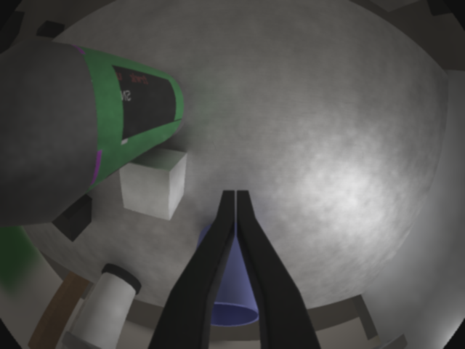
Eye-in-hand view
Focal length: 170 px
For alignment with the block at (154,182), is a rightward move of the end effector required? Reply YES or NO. NO.
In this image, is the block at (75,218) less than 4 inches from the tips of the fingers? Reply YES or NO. NO.
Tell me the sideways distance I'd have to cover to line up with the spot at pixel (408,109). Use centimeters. Something like 22.0 centimeters right.
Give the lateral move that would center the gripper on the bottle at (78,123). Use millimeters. Best guess: 41 millimeters left.
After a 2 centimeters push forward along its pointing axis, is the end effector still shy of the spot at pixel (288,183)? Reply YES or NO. YES.
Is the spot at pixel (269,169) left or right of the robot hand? It's right for the spot at pixel (269,169).
